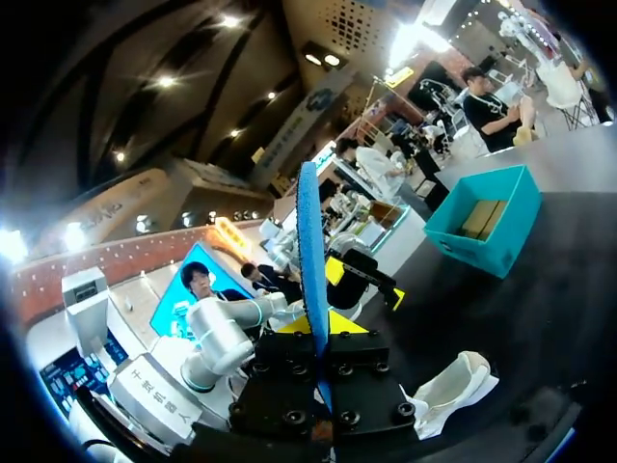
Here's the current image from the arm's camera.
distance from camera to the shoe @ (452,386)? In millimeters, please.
Roughly 232 mm from the viewpoint.

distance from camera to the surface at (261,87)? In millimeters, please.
Roughly 4217 mm from the viewpoint.

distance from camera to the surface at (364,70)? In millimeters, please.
Roughly 4483 mm from the viewpoint.

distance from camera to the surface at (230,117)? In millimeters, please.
Roughly 4280 mm from the viewpoint.

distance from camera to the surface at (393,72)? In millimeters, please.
Roughly 4259 mm from the viewpoint.

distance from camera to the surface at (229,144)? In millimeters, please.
Roughly 5042 mm from the viewpoint.

